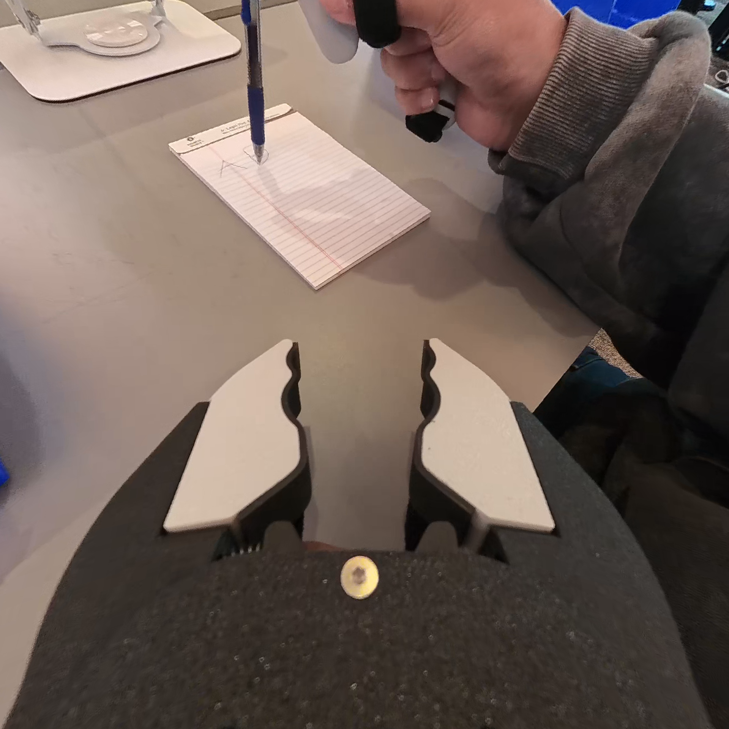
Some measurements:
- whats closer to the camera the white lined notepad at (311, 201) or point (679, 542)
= point (679, 542)
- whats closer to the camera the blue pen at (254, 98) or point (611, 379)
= blue pen at (254, 98)
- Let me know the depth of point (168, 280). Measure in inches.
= 8.5
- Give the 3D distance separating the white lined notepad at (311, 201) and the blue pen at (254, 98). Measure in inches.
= 3.0
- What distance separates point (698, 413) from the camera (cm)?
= 19.9
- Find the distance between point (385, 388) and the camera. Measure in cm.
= 19.3
